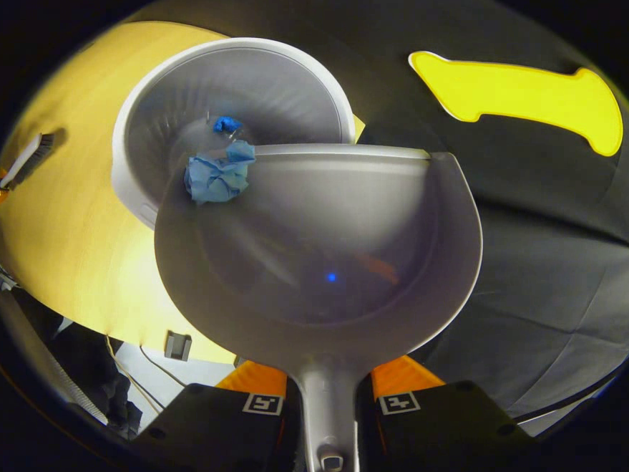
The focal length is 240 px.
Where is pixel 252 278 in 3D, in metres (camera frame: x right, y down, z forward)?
(-0.041, 0.032, 0.146)

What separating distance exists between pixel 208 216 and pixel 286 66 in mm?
209

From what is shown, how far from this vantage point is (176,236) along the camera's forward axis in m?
0.12

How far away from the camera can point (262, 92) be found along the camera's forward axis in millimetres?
230

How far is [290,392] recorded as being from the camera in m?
0.07

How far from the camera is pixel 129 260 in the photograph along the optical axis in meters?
0.27

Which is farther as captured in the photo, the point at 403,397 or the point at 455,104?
the point at 455,104

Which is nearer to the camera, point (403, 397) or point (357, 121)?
point (403, 397)

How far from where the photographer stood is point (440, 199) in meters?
0.15

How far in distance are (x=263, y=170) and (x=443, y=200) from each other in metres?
0.13

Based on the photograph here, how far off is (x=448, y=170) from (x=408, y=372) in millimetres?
151

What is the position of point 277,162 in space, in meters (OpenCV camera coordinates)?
(-0.027, -0.059, 0.153)

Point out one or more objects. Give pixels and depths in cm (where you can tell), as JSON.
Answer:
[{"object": "table", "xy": [73, 225]}, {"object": "grey dustpan", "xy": [323, 261], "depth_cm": 15.2}, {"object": "broom", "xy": [19, 164]}]

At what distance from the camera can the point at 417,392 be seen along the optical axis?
6.0 cm

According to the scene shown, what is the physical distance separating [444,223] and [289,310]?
12.4cm

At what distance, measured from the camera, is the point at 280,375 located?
0.09 metres

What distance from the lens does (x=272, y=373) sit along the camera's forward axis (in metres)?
0.09

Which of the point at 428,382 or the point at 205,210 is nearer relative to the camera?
the point at 428,382
